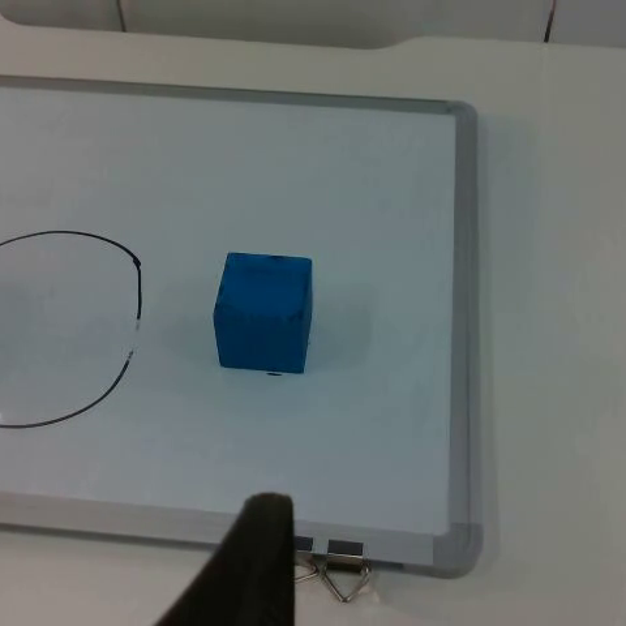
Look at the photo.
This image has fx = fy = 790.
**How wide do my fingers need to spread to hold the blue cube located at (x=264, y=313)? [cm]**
5.4

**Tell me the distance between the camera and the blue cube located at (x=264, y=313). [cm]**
42.6

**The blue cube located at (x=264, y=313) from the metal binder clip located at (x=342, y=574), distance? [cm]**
14.0

